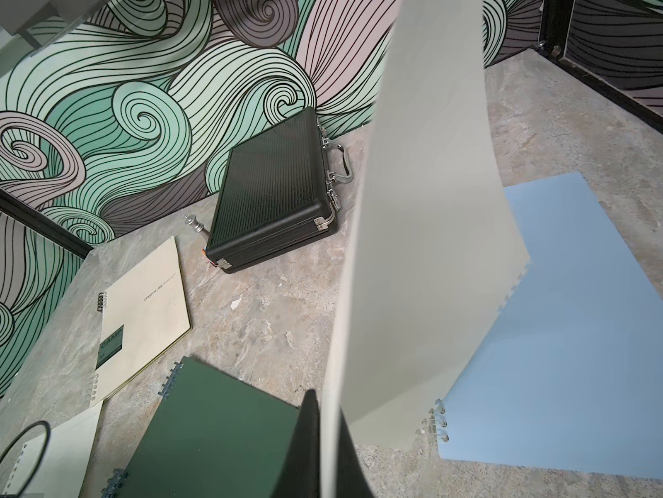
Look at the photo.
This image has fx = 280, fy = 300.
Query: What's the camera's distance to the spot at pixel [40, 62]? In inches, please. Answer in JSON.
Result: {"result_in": 18.7}
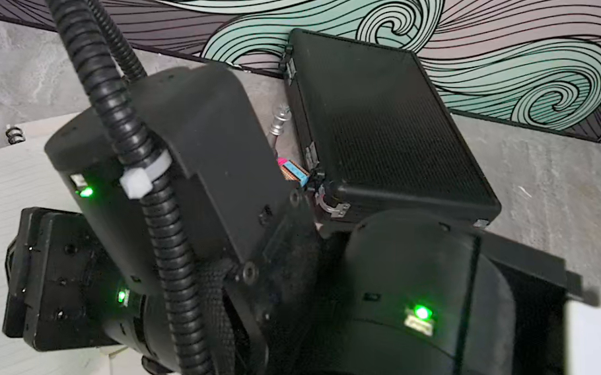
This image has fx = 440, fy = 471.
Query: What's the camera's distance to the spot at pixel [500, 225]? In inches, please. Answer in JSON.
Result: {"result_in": 24.3}
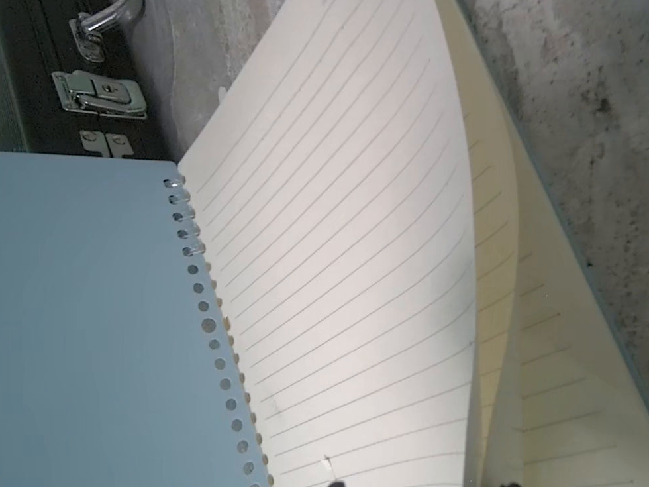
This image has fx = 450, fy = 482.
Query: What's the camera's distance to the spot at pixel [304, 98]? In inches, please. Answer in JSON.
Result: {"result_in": 7.4}
